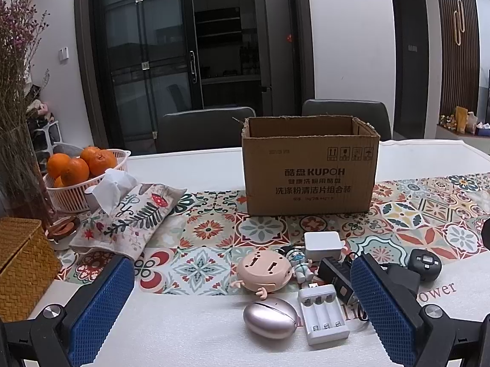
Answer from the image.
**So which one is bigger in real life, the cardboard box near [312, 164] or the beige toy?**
cardboard box

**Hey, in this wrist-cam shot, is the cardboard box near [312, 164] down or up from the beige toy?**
up

